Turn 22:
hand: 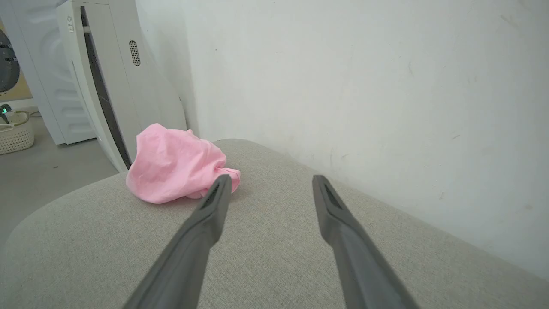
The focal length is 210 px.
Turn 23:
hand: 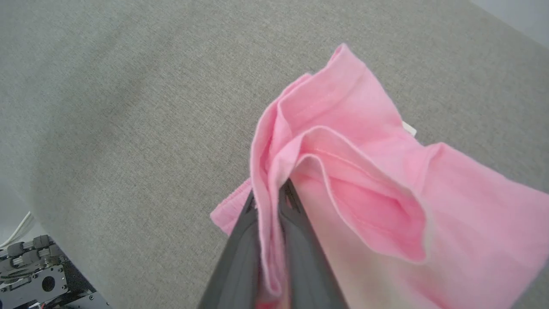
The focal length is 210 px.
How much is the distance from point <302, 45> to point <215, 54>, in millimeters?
About 77 millimeters
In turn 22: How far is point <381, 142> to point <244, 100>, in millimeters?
About 482 millimeters
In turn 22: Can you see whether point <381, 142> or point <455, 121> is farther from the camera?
Point <381, 142>
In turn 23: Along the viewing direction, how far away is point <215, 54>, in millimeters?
About 183 millimeters
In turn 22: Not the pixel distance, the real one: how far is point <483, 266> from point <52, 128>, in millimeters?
About 1807 millimeters
